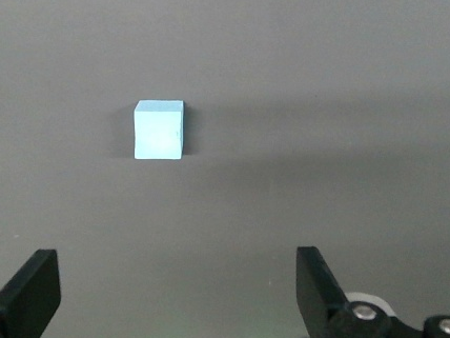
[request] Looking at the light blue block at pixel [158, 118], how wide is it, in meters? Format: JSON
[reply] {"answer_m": 0.058}
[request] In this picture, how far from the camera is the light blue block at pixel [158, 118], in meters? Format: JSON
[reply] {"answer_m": 0.495}
